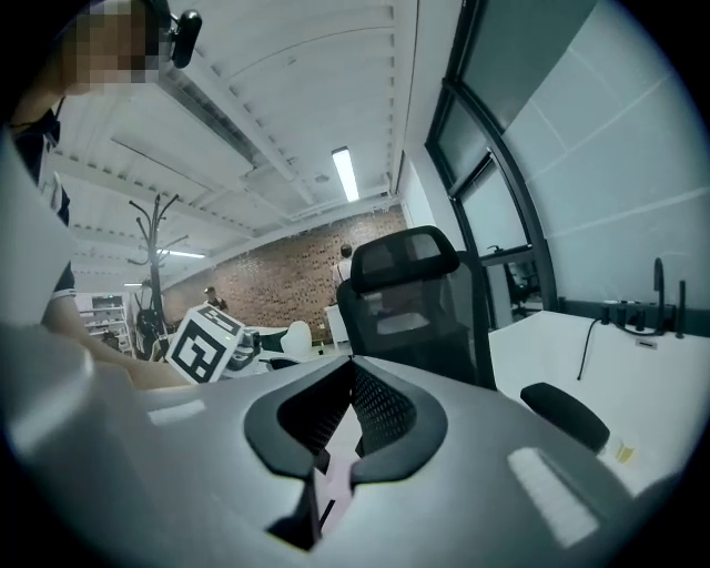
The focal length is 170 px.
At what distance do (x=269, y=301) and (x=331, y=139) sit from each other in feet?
10.932

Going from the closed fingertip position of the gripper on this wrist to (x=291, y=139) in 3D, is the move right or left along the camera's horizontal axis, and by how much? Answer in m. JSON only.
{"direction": "left", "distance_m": 0.756}

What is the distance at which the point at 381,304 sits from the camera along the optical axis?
564 mm

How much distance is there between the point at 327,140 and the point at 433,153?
1.375 m

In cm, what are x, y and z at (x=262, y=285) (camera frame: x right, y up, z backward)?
(-212.0, -16.7, -356.1)

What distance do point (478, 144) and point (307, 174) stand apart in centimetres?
230.5

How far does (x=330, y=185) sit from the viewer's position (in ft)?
9.075

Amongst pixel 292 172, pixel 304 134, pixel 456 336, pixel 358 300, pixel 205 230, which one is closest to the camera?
pixel 456 336

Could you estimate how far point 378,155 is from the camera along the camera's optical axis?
2.249 m

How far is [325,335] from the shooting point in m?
3.328

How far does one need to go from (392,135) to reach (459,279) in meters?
2.411

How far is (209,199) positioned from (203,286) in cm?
312.7

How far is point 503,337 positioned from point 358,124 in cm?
251.5

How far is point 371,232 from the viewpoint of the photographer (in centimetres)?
324.3

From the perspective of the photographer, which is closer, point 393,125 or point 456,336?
point 456,336

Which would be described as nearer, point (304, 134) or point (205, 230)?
point (304, 134)

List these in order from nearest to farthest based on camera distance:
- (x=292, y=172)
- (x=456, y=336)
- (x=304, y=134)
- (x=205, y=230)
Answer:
(x=456, y=336)
(x=304, y=134)
(x=292, y=172)
(x=205, y=230)

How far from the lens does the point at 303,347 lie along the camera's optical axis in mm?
2901

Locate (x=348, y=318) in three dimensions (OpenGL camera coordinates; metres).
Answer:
(-0.020, -0.148, -0.595)

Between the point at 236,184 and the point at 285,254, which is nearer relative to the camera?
the point at 236,184

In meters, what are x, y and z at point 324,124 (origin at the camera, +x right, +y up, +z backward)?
(-0.347, 1.792, -1.518)

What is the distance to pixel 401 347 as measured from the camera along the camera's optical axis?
51.6 cm

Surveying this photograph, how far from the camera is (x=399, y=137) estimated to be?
66.50 inches

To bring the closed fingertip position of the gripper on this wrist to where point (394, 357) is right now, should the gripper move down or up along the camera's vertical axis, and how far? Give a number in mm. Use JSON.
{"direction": "down", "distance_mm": 212}

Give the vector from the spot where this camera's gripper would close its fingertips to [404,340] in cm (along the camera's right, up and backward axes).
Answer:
(17.2, -15.0, -41.2)

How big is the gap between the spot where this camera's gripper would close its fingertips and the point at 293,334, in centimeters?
313.7

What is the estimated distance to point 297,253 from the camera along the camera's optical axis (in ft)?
11.324
